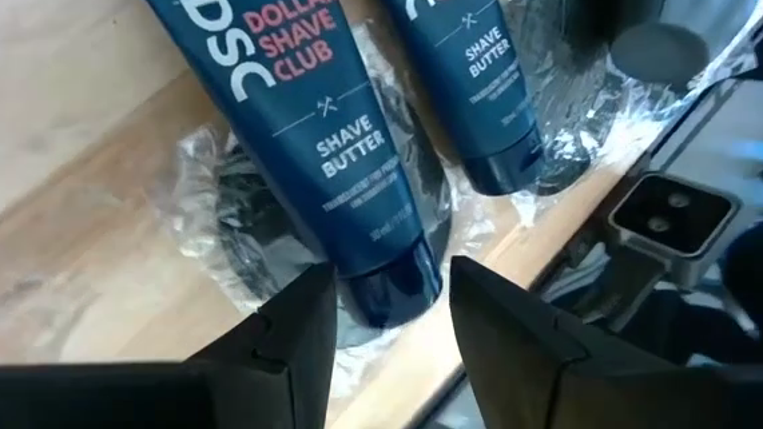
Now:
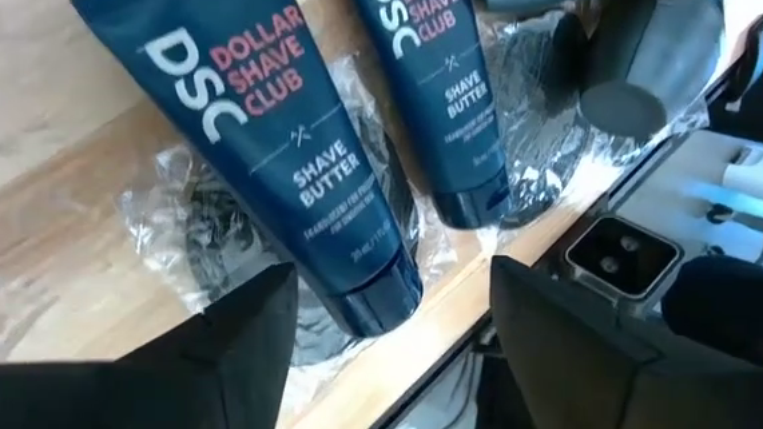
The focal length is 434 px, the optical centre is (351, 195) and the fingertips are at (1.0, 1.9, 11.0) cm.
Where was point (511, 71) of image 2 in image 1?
[532, 26]
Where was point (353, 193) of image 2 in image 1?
[376, 170]
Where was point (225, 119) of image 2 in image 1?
[253, 79]
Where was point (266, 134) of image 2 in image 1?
[293, 101]
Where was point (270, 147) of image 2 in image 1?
[296, 114]
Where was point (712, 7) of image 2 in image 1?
out of view
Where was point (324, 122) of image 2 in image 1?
[350, 95]
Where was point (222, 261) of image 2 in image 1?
[255, 245]
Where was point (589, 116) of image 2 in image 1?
[622, 67]
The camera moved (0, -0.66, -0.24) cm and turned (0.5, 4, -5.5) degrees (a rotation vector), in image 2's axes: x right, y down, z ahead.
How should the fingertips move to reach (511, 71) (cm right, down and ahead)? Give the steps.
In image 1: (532, 26)
Lens distortion: small
Without the rotation = (532, 26) rotated by (-0.5, -4, 5.5) degrees = (511, 51)
Disparity in y = 51 − 71 = -20 px
Pixels from centre = 51 − 195 = -144 px
Depth = (focal length × move down − pixels from centre × move ahead) ÷ disparity = (434 × (-0.66) − (-144) × (-0.24)) ÷ (-20) = (-286.44 − 34.56) ÷ (-20) = -321 ÷ (-20) = 16.1 cm
Right of the camera = (x − centre x) × depth ÷ focal length = (511 − 351) × 16.1 ÷ 434 = 5.9 cm
Down from the camera = (y − centre y) × depth ÷ focal length = (71 − 195) × 16.1 ÷ 434 = -4.6 cm
Offset = (right, down, depth) − fingertips = (5.9, -4.6, 16.1) − (1.0, 1.9, 11.0) = (4.9, -6.5, 5.1) cm
If I closed now, would that point be between the fingertips? no
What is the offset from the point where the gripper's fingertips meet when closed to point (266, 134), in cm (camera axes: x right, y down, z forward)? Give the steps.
In image 1: (293, 101)
Lens distortion: small
Without the rotation = (293, 101) rotated by (-0.5, -4, 5.5) degrees = (271, 97)
Disparity in y = 97 − 134 = -37 px
Pixels from centre = 97 − 195 = -98 px
Depth = (focal length × move down − pixels from centre × move ahead) ÷ disparity = (434 × (-0.66) − (-98) × (-0.24)) ÷ (-37) = (-286.44 − 23.52) ÷ (-37) = -309.96 ÷ (-37) = 8.4 cm
Right of the camera = (x − centre x) × depth ÷ focal length = (266 − 351) × 8.4 ÷ 434 = -1.6 cm
Down from the camera = (y − centre y) × depth ÷ focal length = (134 − 195) × 8.4 ÷ 434 = -1.2 cm
Offset = (right, down, depth) − fingertips = (-1.6, -1.2, 8.4) − (1.0, 1.9, 11.0) = (-2.6, -3.1, -2.6) cm
If I closed now, would that point be between the fingertips? no
